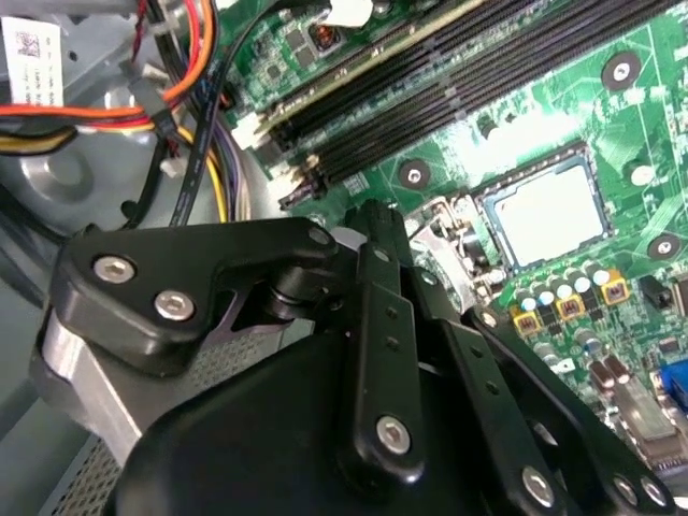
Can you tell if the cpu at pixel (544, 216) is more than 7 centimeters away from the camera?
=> yes
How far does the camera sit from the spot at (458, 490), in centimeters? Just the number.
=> 6.9
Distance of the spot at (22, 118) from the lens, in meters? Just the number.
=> 0.113
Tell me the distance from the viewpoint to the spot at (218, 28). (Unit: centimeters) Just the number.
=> 11.8
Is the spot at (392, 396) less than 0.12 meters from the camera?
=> yes
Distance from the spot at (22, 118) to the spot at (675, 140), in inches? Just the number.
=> 8.2
